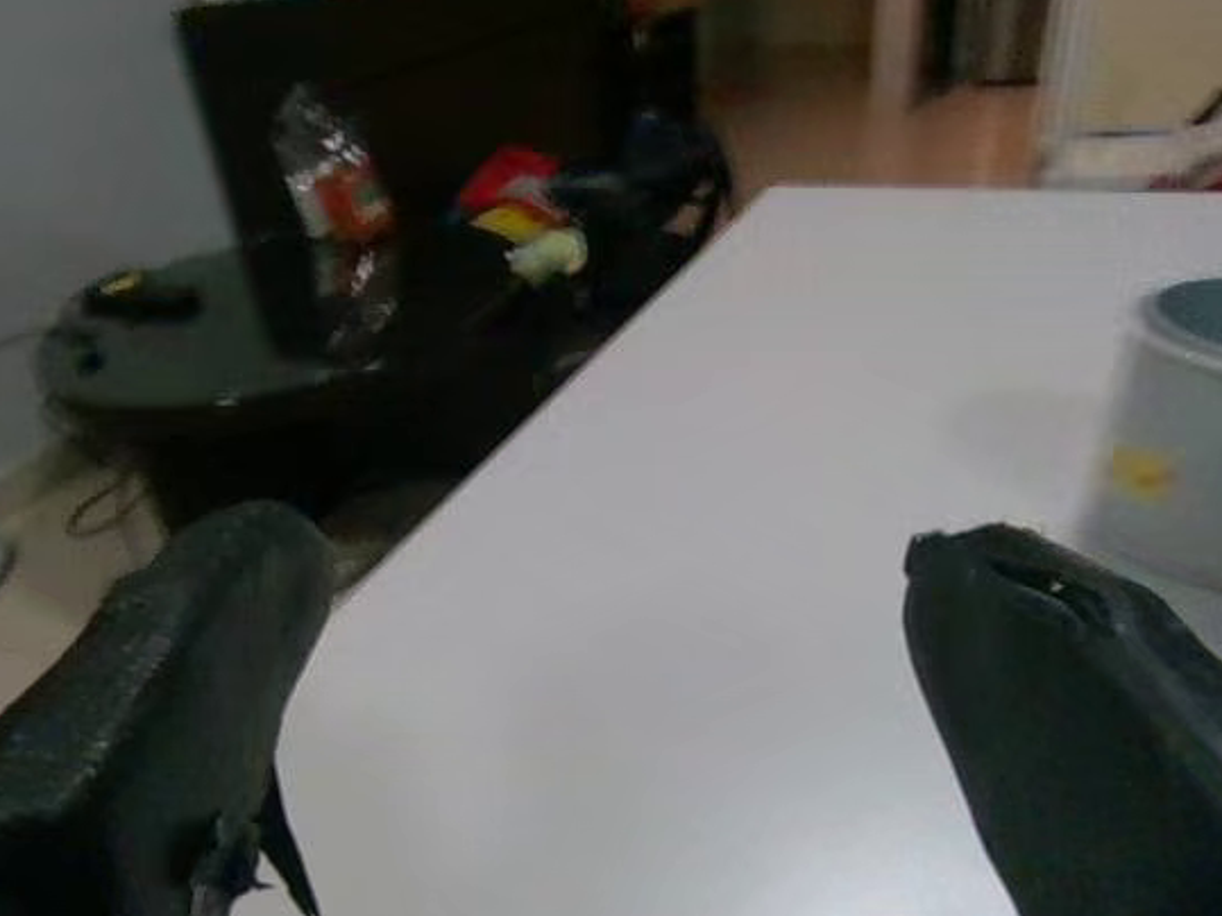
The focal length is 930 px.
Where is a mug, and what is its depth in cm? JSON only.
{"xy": [1186, 436], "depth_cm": 29.2}
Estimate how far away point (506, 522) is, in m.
0.401
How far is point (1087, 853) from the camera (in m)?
0.073
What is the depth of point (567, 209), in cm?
120.4
